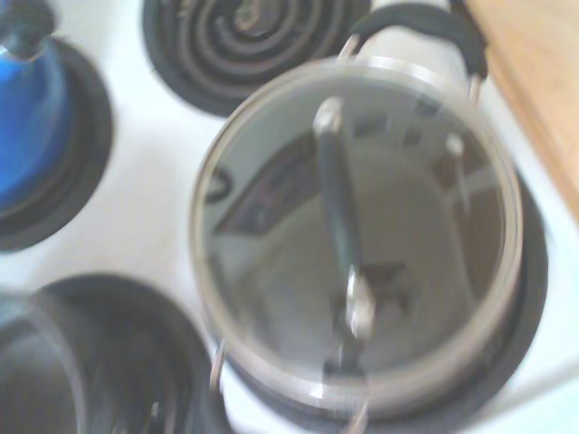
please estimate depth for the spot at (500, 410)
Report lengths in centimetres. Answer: 32.1
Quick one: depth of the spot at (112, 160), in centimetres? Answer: 42.9
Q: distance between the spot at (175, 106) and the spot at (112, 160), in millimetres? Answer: 65
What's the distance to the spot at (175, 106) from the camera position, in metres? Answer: 0.435
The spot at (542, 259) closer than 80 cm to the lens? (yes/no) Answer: yes
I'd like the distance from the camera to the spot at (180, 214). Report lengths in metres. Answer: 0.407
